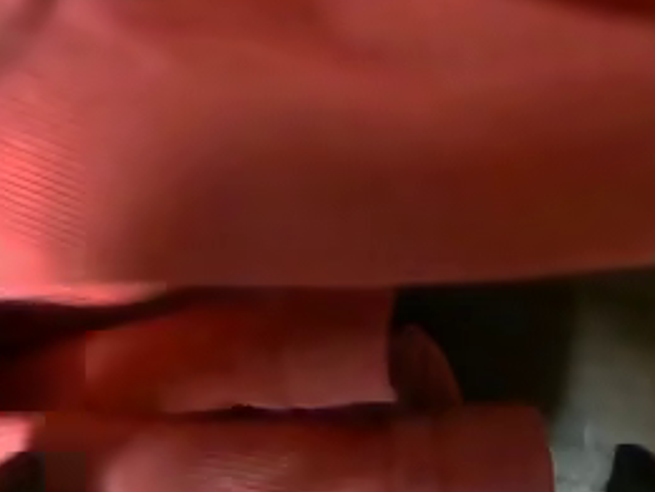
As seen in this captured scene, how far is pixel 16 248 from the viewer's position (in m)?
0.095

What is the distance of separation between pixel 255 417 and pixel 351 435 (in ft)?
0.038

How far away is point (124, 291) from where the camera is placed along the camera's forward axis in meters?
0.097

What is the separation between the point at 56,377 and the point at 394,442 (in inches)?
1.70

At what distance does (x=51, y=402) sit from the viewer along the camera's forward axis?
0.331ft

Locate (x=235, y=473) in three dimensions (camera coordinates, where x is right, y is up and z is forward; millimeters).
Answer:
(-10, -25, 91)

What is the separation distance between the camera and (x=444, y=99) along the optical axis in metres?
0.098

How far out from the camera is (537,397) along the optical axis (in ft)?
0.398

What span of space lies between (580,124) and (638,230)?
14mm

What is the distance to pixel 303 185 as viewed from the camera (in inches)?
3.82

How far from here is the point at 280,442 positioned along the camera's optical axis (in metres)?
0.093

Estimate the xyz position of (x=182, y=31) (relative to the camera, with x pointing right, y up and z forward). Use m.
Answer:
(-0.018, 0.026, 0.099)

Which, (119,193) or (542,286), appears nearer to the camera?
(119,193)

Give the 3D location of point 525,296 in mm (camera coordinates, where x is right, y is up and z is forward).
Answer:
(29, -7, 119)

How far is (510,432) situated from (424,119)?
0.037m

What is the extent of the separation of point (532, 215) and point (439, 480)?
0.033 metres

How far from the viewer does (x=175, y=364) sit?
0.326 feet

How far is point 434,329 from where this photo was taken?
0.403 feet
